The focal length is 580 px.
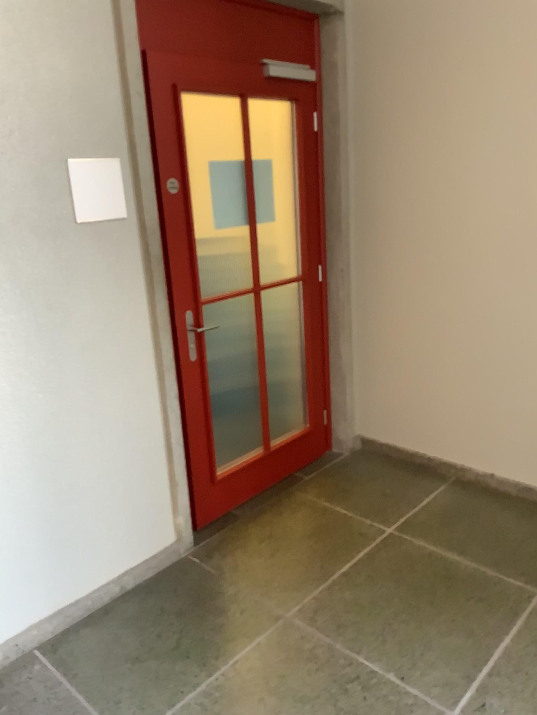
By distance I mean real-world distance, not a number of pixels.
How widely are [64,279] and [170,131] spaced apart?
0.76m

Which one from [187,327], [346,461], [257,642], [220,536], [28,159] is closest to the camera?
[28,159]

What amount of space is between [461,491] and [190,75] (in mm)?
2375

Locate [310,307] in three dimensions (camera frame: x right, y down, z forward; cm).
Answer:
(24, -24, 325)

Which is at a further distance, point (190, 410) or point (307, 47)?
point (307, 47)

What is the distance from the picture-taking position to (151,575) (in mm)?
2498

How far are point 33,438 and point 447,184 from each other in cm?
220

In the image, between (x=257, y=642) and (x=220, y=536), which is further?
(x=220, y=536)

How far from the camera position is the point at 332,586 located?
2.36m

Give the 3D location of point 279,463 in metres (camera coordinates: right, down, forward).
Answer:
(0.07, 0.63, 3.22)

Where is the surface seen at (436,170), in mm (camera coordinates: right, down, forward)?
(837, -889, 2895)

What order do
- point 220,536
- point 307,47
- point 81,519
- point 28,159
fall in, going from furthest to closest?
point 307,47, point 220,536, point 81,519, point 28,159

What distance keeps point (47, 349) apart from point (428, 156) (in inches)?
79.8

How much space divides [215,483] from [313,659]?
1060mm

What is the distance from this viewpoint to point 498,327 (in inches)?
113

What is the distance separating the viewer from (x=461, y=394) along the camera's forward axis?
3.09 meters

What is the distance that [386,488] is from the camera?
3107mm

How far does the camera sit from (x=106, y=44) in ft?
6.82

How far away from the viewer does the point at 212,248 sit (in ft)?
8.82

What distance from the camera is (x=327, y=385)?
345 centimetres

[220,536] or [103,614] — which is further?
[220,536]

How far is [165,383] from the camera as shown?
8.14ft

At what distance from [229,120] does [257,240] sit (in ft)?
2.57
